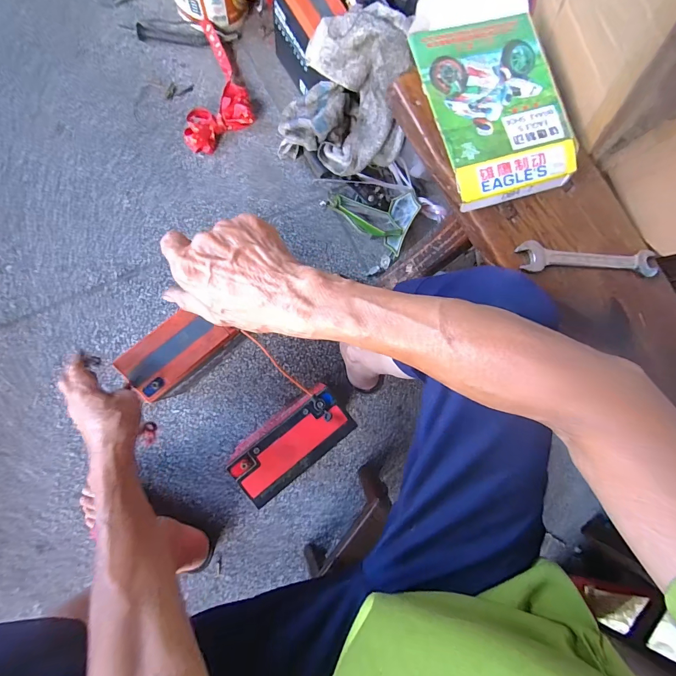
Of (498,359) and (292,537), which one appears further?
(292,537)

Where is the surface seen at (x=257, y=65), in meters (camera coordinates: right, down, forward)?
(-0.169, -0.584, 0.742)

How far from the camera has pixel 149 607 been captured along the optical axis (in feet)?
0.972

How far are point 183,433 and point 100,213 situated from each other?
17.36 inches

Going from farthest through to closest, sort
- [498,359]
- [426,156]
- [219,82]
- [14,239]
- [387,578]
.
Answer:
[219,82] → [14,239] → [387,578] → [426,156] → [498,359]

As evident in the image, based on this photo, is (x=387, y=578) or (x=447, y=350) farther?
(x=387, y=578)

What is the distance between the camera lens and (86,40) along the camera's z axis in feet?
2.338

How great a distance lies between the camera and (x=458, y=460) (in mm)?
321

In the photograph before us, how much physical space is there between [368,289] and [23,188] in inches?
30.18

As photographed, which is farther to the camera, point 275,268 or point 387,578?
point 387,578

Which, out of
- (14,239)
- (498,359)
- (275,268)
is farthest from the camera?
(14,239)

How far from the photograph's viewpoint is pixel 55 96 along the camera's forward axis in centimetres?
69.8

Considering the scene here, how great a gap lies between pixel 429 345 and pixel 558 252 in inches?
7.84

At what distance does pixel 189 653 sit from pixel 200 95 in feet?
2.877

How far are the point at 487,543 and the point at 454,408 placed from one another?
0.494 feet

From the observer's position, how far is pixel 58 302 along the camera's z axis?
0.659 meters

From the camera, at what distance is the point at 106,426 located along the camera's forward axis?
1.268ft

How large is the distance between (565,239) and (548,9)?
0.231 m

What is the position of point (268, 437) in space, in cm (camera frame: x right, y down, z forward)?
(-9.8, 14.3, 51.8)

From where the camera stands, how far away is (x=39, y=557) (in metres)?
0.640

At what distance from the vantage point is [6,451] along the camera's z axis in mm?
629

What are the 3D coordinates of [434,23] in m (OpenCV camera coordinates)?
(0.087, -0.282, 0.304)

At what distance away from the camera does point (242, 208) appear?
70.9 centimetres
